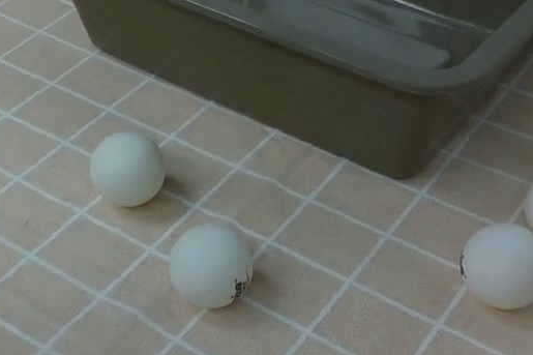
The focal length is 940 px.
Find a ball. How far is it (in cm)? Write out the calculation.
Pixel: (506, 258)
Edge pixels: (505, 224), (505, 309)
Span in the image = 309 - 224 = 85 px
True span ≈ 3.9 cm
Distance from the camera = focal length * true span / span in the image = 940 * 3.9 / 85 = 43.1 cm
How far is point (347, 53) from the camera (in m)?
0.45
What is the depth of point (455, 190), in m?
0.51
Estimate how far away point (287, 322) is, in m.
0.44
